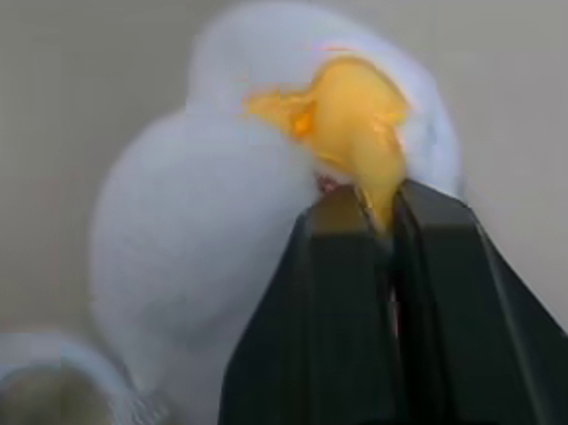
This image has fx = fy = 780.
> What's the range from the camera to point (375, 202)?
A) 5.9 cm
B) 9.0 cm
B) 9.0 cm
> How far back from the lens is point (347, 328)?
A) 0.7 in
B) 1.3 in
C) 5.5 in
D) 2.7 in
D) 2.7 in
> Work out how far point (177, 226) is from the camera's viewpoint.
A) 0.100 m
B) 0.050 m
A) 0.100 m
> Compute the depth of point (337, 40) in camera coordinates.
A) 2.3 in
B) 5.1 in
B) 5.1 in
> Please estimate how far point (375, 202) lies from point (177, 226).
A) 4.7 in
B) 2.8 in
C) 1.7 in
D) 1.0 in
D) 1.0 in
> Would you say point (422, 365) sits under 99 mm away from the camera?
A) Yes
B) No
A) Yes
